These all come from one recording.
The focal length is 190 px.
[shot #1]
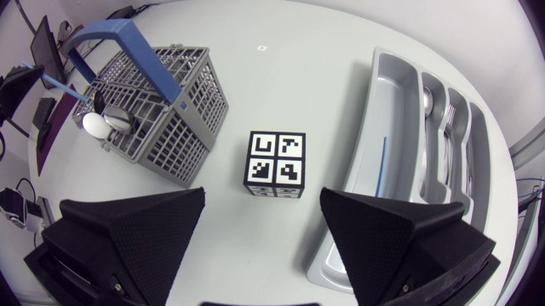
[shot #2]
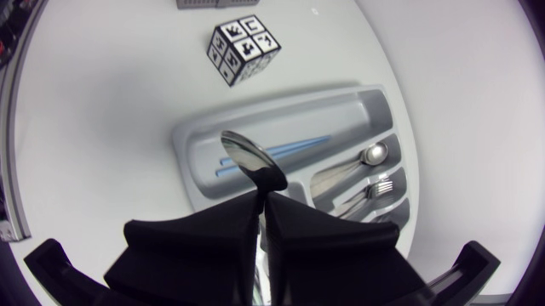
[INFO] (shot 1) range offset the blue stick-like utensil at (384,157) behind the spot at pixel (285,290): 5.4 centimeters
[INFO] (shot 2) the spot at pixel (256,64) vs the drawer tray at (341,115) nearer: The spot at pixel (256,64)
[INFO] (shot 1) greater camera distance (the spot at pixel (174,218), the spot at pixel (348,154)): The spot at pixel (348,154)
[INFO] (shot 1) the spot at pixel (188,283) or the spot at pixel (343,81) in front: The spot at pixel (188,283)
